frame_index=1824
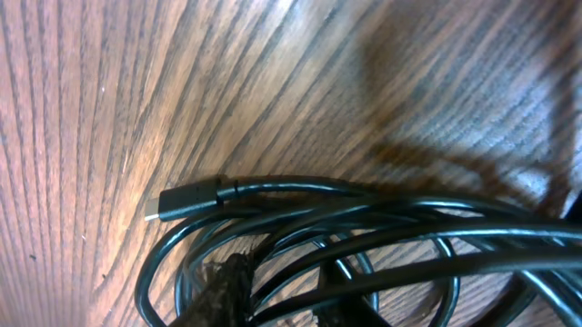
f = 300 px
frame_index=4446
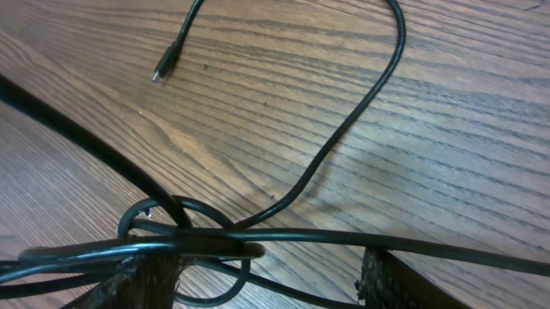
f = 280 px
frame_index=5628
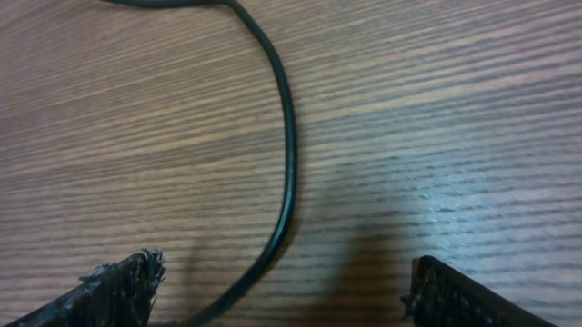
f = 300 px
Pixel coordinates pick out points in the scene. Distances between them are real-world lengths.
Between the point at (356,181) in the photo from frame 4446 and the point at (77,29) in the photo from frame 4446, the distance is 29.1 centimeters.
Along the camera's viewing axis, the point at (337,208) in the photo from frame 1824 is 9.1 centimeters out.
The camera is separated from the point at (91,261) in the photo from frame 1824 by 16.5 centimeters.
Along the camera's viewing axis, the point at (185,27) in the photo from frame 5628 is 16.6 centimeters out.
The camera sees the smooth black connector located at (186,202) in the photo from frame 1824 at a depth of 10.5 centimeters.
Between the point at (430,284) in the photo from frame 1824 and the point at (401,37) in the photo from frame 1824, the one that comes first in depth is the point at (401,37) in the photo from frame 1824.
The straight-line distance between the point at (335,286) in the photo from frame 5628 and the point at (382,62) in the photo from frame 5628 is 9.3 centimeters.
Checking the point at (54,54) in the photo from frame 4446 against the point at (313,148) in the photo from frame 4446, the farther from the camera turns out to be the point at (54,54) in the photo from frame 4446.
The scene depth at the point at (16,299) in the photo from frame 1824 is 22.0 centimeters.
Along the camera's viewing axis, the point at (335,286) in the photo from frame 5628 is 10.6 centimeters out.
